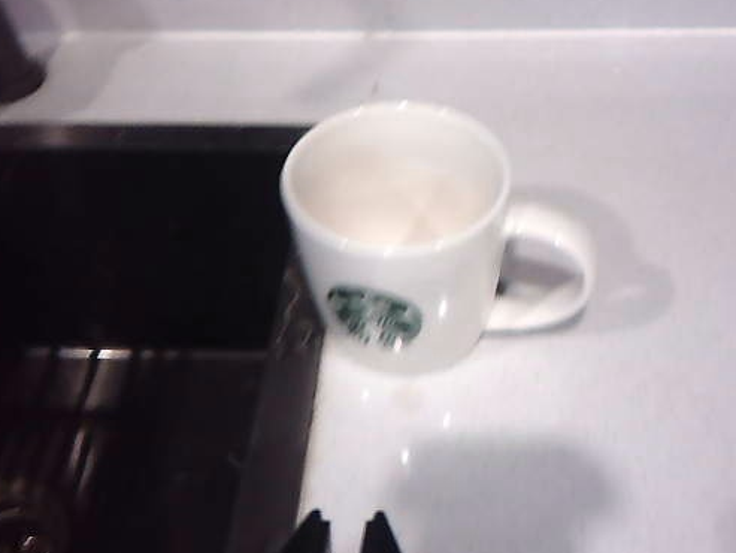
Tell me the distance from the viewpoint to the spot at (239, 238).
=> 45.7 centimetres.
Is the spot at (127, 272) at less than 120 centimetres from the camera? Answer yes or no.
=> Yes.
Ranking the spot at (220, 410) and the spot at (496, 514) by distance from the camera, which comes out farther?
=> The spot at (220, 410).
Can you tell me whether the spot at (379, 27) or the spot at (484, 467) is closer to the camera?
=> I'd say the spot at (484, 467).
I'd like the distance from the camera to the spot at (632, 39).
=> Looks like 46.4 centimetres.
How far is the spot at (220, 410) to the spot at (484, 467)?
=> It comes to 30.2 centimetres.
